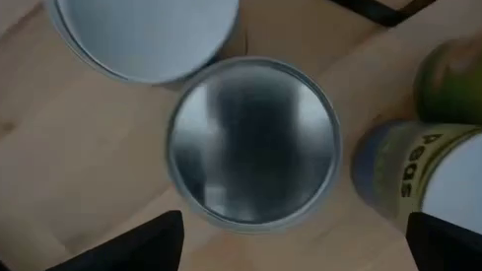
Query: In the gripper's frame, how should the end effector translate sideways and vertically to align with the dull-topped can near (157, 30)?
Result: left 5.0 cm, up 6.4 cm
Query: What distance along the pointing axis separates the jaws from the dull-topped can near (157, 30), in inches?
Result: 1 inch
